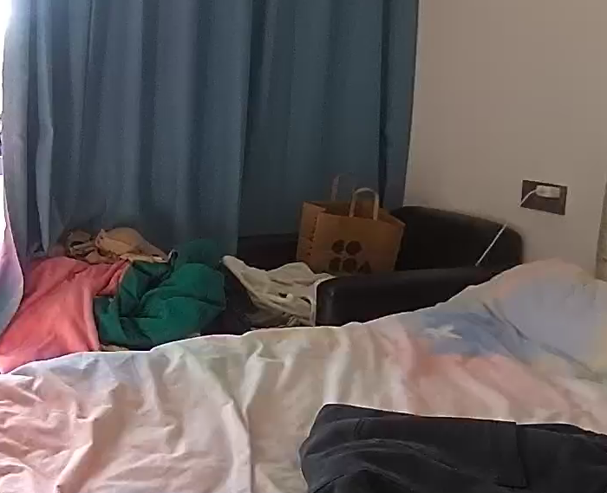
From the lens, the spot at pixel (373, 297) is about 60.6 inches away.
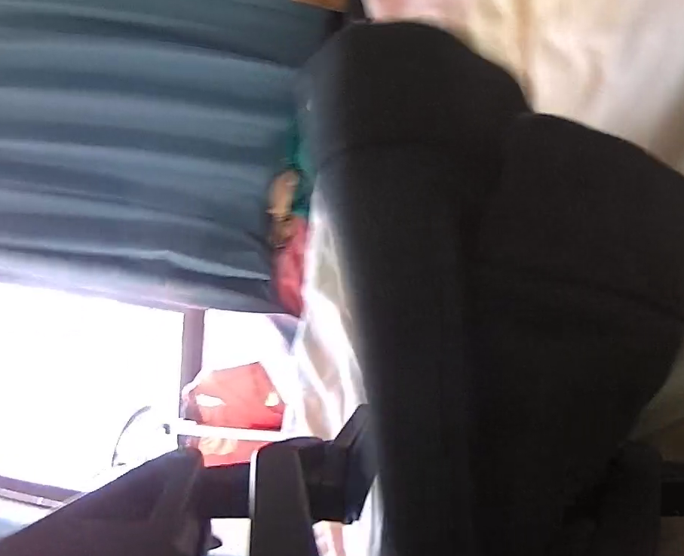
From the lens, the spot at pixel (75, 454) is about 78.8 inches away.
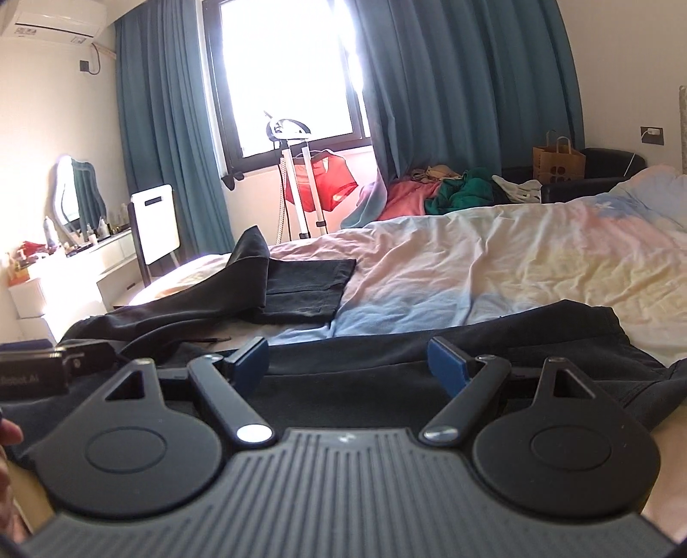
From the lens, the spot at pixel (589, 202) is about 29.9 inches away.
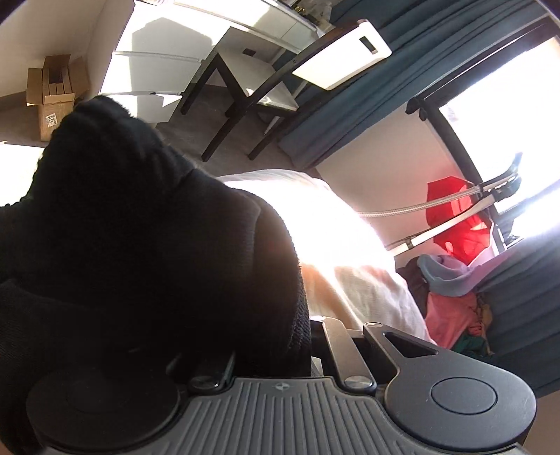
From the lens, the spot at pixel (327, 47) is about 27.9 inches away.
